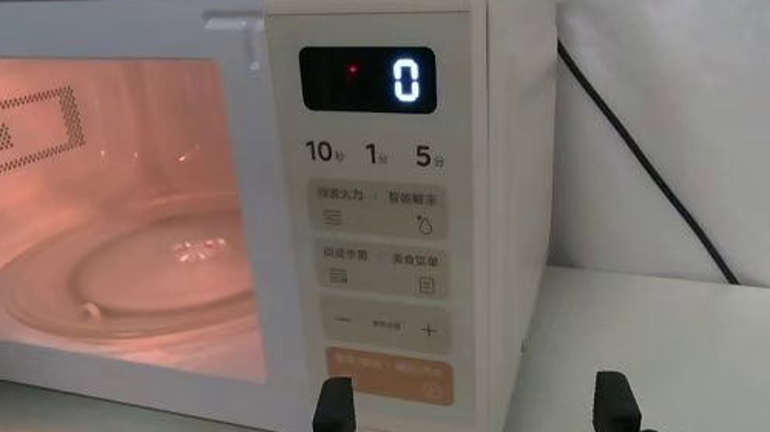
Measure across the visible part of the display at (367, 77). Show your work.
Actual size: about 2.3 cm
Edge pixels: (367, 112), (368, 49)
Size in the image = sqrt((368 - 367)^2 + (112 - 49)^2) = 63 px
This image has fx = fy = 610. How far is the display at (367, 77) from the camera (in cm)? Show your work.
Distance from the camera = focal length * actual size / size in the image = 610 * 2.3 / 63 = 22.3 cm
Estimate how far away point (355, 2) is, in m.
0.214
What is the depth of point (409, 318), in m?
0.254
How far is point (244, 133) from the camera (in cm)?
24.5
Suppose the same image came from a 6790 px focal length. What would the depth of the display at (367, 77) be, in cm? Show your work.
Distance from the camera = focal length * actual size / size in the image = 6790 * 2.3 / 63 = 247.9 cm
